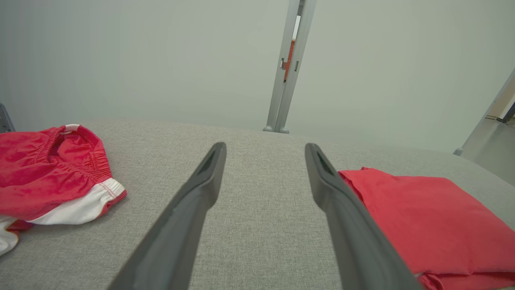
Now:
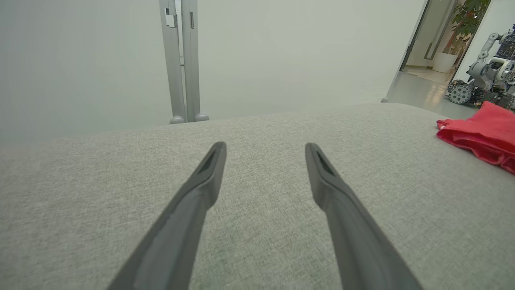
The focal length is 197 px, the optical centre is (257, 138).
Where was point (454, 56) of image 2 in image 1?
out of view
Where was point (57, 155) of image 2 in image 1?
[234, 136]
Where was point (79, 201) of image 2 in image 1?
[253, 156]
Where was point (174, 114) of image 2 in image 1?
[267, 124]
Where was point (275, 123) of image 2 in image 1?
[339, 145]
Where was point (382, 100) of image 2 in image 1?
[456, 151]
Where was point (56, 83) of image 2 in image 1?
[208, 92]
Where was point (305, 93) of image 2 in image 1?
[373, 128]
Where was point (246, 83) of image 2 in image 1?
[323, 112]
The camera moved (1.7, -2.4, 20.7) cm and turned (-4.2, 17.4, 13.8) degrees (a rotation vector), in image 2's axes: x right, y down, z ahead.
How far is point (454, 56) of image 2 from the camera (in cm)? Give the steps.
In image 1: out of view, so can't triangulate
Estimated depth ≈ 303.6 cm
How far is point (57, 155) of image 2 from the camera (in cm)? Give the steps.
In image 1: (234, 136)
Lens distortion: too large to triangulate
Estimated depth ≈ 17.8 cm
